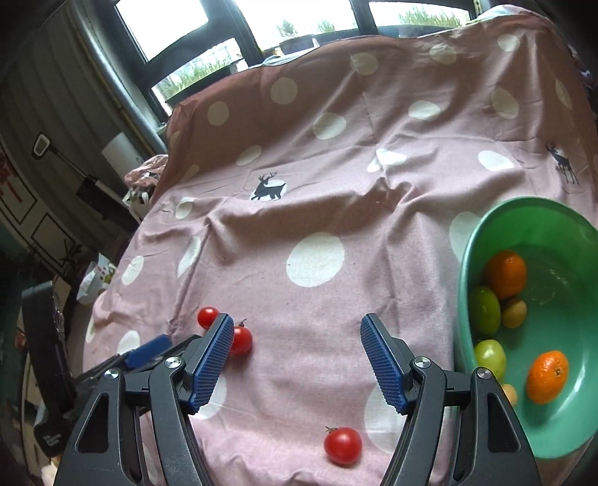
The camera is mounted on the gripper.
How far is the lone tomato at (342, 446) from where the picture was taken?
11.9 cm.
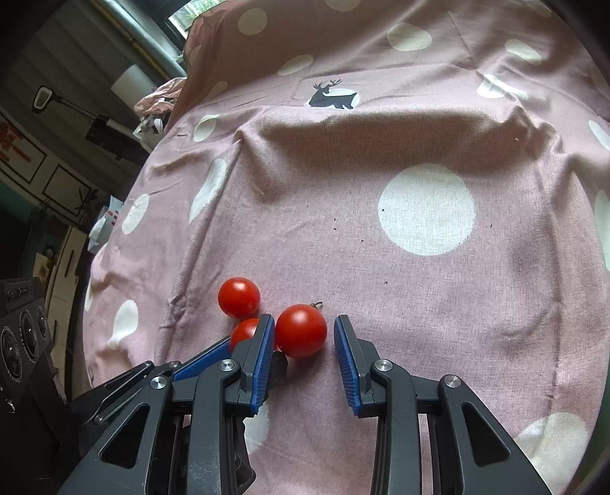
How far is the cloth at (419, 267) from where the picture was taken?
12.7 cm.
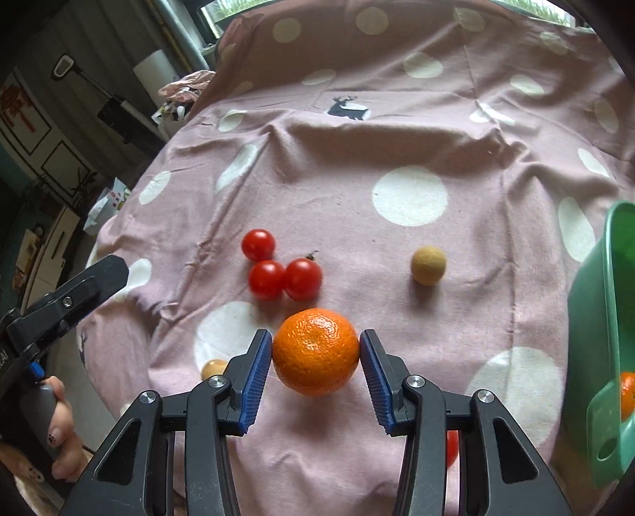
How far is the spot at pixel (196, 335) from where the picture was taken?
18.1 cm.
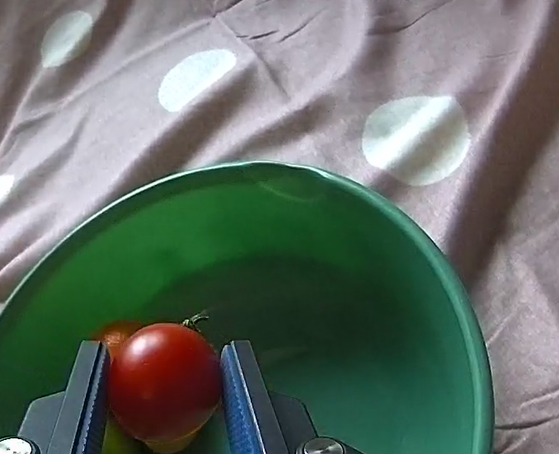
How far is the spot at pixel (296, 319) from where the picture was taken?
23.3 cm.
